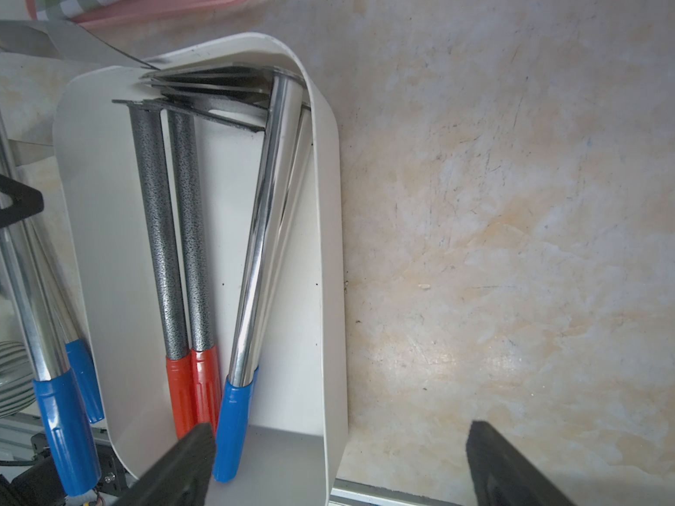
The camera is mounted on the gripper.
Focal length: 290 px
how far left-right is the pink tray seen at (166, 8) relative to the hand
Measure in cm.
The left-right offset of the pink tray seen at (166, 8) with respect to the end effector is 18 cm left.
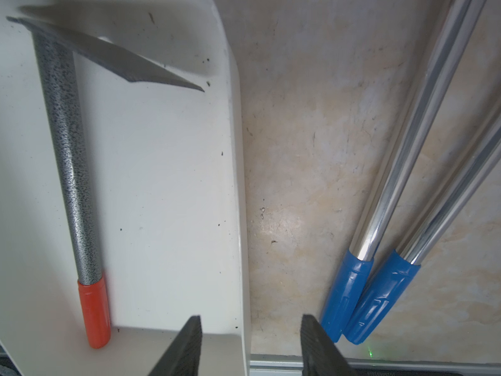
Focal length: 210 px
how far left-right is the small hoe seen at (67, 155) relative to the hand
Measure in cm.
The left-right offset of the small hoe seen at (67, 155) with respect to the end effector is 15 cm left.
